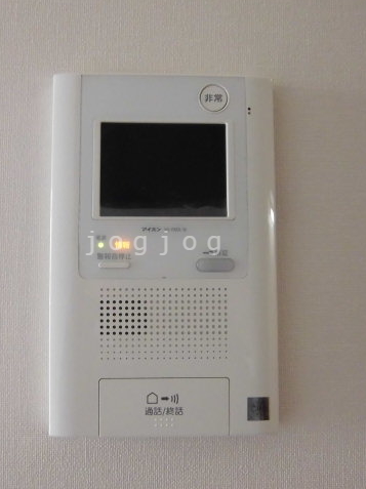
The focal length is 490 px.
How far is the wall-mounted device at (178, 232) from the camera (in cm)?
31.0
